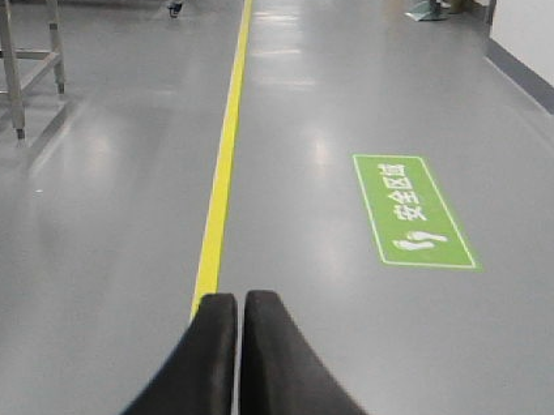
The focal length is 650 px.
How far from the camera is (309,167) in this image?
240.9 centimetres

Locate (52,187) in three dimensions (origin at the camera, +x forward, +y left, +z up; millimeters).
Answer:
(2152, 757, 68)

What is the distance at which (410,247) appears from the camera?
1957 millimetres

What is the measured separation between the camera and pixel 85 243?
6.101 ft

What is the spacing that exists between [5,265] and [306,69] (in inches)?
85.70

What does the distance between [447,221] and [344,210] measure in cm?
32.6

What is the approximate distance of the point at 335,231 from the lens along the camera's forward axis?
2005 millimetres

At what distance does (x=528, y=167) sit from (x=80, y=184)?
165.4cm

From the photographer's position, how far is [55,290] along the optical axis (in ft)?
5.45

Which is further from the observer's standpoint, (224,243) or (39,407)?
(224,243)

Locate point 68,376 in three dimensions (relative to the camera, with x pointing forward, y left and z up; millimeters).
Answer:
(1400, 450, -366)

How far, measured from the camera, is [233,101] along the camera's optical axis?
3007mm

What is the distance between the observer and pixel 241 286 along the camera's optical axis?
172.4 cm

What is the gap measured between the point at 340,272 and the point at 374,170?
0.71 m

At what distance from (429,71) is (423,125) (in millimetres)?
859

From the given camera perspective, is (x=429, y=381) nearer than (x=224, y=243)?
Yes

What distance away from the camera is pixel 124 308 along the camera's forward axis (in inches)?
63.43

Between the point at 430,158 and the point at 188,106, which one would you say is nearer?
the point at 430,158

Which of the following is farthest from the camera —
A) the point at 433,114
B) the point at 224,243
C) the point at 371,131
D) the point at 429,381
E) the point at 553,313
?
the point at 433,114

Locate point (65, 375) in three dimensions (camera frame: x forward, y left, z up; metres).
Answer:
(1.399, 0.456, -0.363)

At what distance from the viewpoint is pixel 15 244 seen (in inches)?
72.07

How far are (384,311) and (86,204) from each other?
100.9 cm

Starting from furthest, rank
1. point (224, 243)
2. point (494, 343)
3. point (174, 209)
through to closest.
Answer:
point (174, 209), point (224, 243), point (494, 343)
